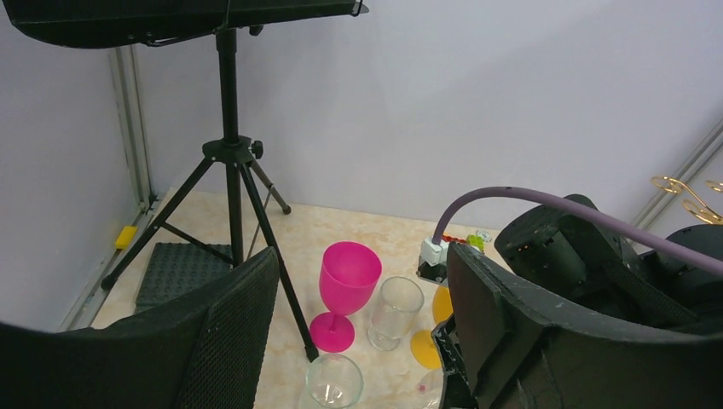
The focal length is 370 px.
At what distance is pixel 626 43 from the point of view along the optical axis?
0.687 meters

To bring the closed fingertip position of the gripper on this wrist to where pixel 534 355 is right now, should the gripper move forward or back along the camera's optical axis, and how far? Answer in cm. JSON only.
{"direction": "back", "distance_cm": 7.4}

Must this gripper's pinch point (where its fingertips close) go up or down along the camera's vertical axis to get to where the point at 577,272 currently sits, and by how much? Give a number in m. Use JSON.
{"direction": "down", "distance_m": 0.024}

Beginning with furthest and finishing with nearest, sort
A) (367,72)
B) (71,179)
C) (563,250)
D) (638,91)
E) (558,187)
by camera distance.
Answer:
(558,187) > (638,91) > (367,72) > (71,179) > (563,250)

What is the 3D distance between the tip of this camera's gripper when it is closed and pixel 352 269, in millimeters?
392

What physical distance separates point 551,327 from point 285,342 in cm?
55.6

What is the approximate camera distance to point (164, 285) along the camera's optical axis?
0.574 m

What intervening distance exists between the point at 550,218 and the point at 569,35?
0.593 m

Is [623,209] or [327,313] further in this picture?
[623,209]

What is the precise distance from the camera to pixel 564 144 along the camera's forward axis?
813 millimetres

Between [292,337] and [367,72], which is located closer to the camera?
[292,337]

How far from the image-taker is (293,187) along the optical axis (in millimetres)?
818

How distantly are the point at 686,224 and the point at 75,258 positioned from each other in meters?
1.257

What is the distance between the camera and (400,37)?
64.7 cm

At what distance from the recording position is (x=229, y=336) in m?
0.091

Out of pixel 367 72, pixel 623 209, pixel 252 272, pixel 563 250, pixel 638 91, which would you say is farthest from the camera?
pixel 623 209

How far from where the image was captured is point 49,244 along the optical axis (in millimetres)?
489

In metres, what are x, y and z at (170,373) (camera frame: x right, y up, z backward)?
(-0.034, -0.029, -0.063)

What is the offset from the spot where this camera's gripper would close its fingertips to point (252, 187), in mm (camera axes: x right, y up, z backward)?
(-152, 41, -339)

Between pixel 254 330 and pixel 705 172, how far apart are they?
1.094 metres

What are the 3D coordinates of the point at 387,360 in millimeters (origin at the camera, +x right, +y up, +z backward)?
(32, -247, -584)

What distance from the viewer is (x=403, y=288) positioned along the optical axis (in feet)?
1.878

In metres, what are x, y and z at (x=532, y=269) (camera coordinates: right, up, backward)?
(0.110, -0.043, -0.244)

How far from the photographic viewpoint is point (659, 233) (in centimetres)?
93.4

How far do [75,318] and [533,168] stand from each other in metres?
0.904

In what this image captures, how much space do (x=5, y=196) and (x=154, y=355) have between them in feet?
1.665

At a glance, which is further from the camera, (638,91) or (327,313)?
(638,91)
